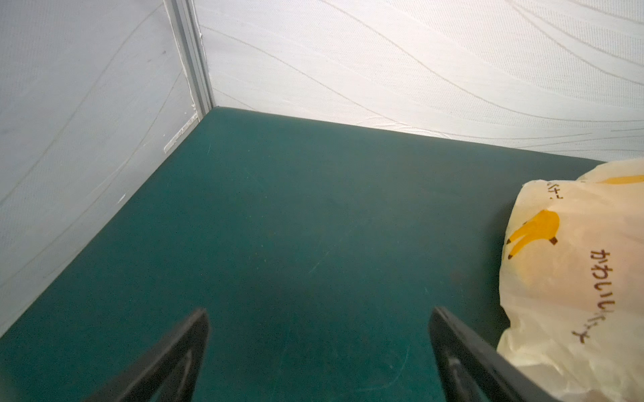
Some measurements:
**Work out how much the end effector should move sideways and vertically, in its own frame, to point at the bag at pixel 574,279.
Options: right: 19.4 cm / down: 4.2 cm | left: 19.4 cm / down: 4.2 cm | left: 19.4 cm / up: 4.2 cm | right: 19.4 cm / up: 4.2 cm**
right: 19.4 cm / down: 4.2 cm

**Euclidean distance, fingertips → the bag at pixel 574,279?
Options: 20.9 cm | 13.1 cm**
20.9 cm

